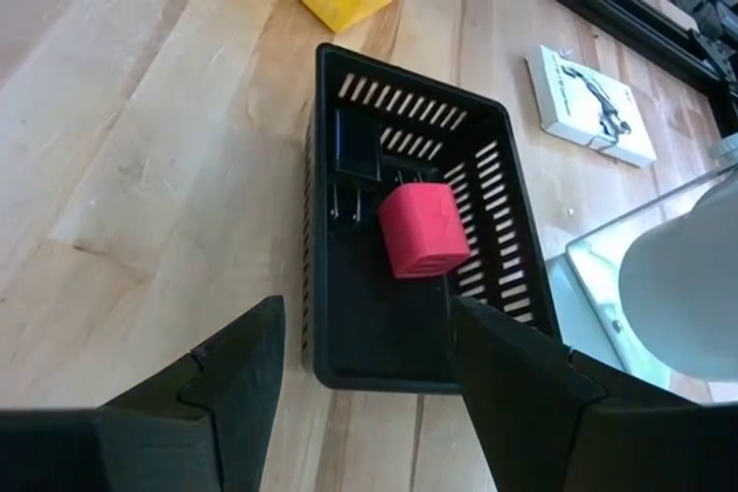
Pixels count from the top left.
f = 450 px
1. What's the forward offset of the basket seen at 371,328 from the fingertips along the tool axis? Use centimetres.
9.0 cm
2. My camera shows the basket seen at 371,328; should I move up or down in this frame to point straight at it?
down
